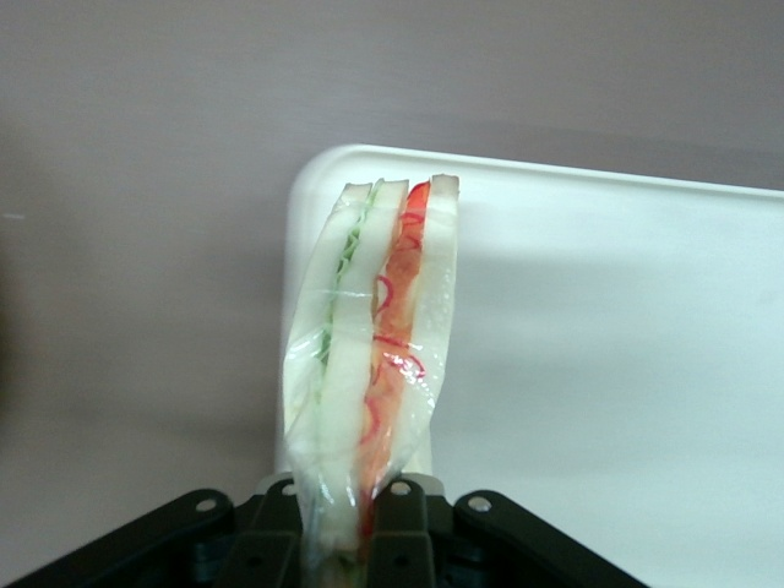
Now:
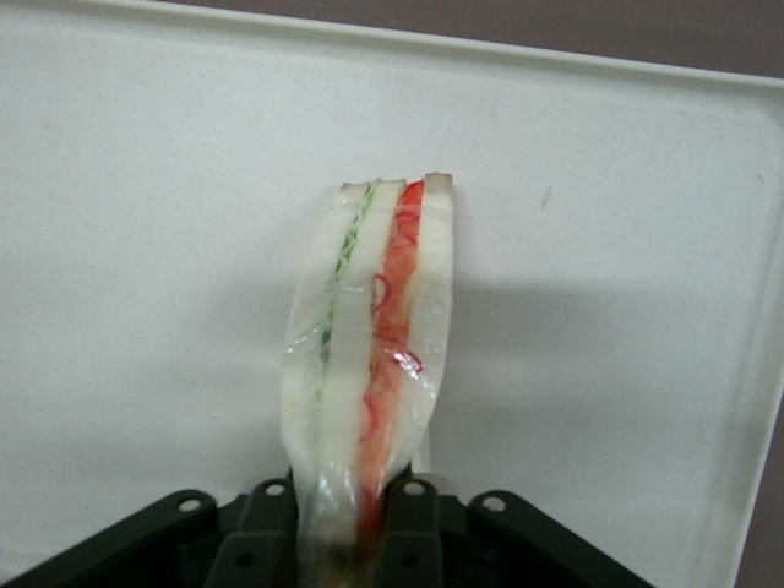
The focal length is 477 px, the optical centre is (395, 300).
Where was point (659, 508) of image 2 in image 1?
out of view
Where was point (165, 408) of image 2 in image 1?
[456, 451]
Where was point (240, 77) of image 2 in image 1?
[544, 206]
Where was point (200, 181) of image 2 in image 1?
[504, 284]
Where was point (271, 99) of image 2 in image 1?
[566, 223]
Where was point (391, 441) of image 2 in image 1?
moved
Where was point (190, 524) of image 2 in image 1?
on the gripper
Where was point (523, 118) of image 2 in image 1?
[763, 237]
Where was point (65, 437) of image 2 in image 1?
hidden
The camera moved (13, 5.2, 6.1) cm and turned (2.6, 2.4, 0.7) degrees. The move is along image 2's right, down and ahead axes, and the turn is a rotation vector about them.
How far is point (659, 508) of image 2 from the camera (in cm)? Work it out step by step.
Same point in image 1: out of view, so can't triangulate
Estimated depth ≈ 23.1 cm
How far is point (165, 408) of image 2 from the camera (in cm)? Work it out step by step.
Same point in image 1: (456, 451)
Lens distortion: small
Without the rotation = (456, 451) rotated by (-2.6, -2.4, -0.7) degrees = (439, 474)
Disparity in x = 439 − 165 = 274 px
Pixels from centre = 439 − 395 = 44 px
Depth = (focal length × move right − pixels from centre × move ahead) ÷ disparity = (477 × 13 − 44 × 6.1) ÷ 274 = (6201 − 268.4) ÷ 274 = 5932.6 ÷ 274 = 21.7 cm
